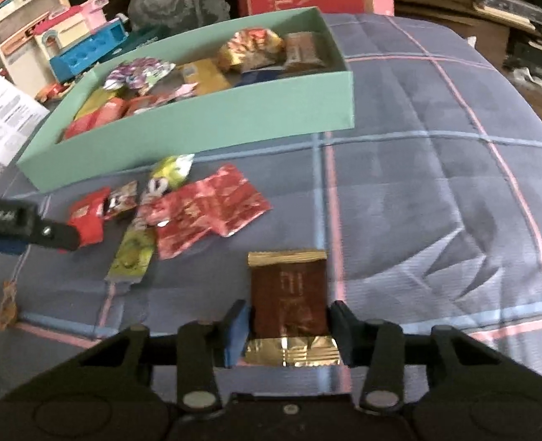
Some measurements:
1. Would the spot at column 197, row 39 be farther from the viewpoint than the spot at column 322, row 108? Yes or no?
Yes.
2. How much distance separates the camera from the spot at column 333, row 209?
21 cm.
3. Tell me which of the spot at column 465, row 29 and the spot at column 461, row 366 is more distant from the lens.
The spot at column 465, row 29.
4. Find the distance between the spot at column 512, row 56 and the camera.
56 cm.
5. Give the 3D distance separating the spot at column 512, row 56 and the spot at column 197, row 39.
79 cm.
